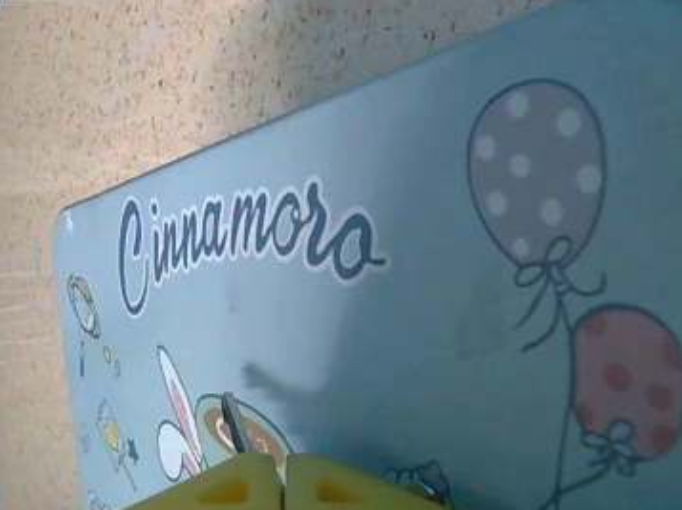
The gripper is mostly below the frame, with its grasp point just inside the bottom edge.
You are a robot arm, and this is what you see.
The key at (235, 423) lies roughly 0.03 m from the fingertips.
